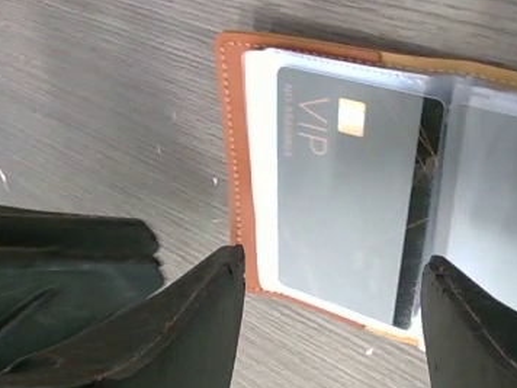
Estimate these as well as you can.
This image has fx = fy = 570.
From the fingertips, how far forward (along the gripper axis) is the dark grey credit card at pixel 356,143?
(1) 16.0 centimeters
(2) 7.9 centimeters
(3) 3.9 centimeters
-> 3
